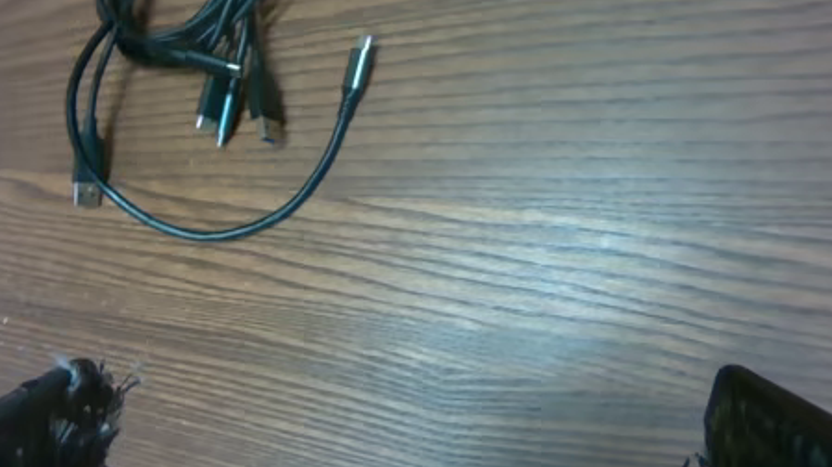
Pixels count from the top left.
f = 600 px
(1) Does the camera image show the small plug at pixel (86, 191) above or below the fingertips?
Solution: above
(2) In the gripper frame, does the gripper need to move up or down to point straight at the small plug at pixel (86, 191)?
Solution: down
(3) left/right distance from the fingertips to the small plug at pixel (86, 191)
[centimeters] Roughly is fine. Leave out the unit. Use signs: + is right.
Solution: -19
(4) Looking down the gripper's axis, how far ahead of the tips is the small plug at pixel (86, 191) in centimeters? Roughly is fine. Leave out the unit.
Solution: 23
